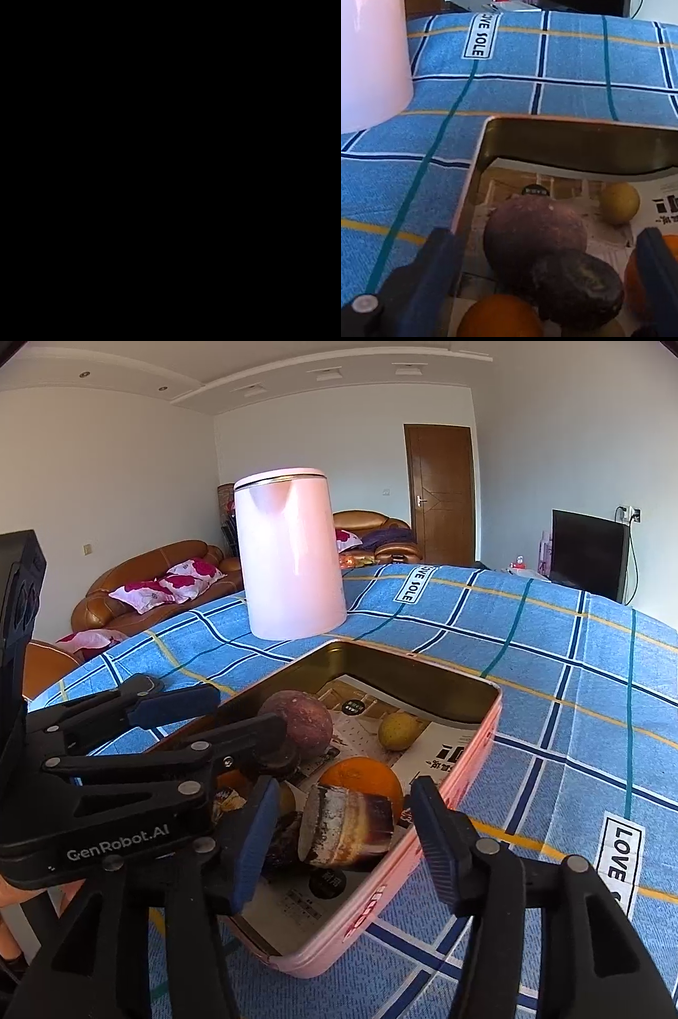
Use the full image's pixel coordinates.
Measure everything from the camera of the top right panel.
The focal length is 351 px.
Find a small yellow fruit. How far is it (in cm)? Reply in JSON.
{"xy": [618, 204], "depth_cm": 20.7}
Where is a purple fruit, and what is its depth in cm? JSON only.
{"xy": [535, 236], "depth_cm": 14.9}
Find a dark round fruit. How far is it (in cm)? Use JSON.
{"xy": [581, 287], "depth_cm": 12.2}
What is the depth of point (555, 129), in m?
0.238
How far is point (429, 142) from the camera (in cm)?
27.6
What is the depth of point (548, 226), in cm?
15.1
